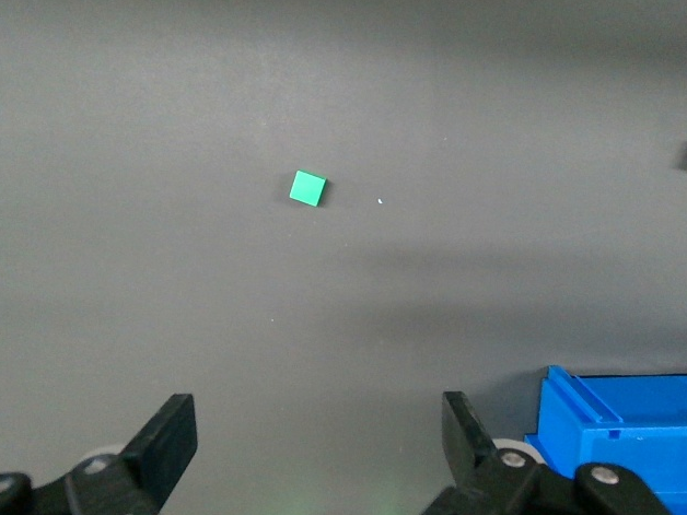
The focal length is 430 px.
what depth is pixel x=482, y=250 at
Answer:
57.6 cm
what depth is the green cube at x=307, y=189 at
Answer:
53.5 cm
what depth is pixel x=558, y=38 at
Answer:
50.9 cm
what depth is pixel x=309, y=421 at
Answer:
64.6 cm
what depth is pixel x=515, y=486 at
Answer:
9.4 cm
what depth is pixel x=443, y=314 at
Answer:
59.9 cm
